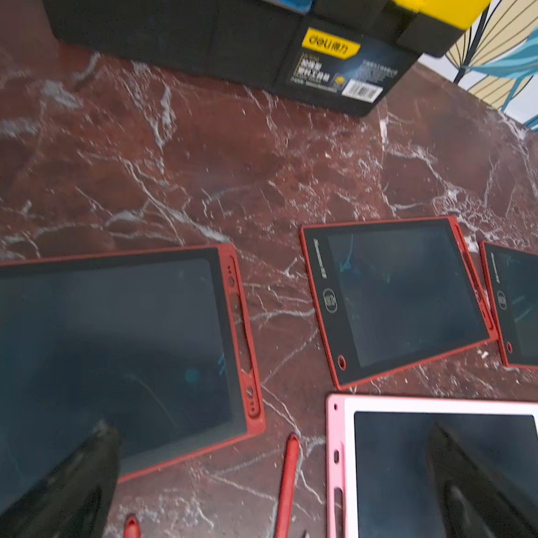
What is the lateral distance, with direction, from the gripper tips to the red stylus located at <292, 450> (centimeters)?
1.6 right
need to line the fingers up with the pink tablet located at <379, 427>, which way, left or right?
right
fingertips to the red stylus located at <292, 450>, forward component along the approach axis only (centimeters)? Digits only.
8.8
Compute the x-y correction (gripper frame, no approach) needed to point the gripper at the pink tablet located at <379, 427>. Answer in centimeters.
9.3 right / 15.4 down
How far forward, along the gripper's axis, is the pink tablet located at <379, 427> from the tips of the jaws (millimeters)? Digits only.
116
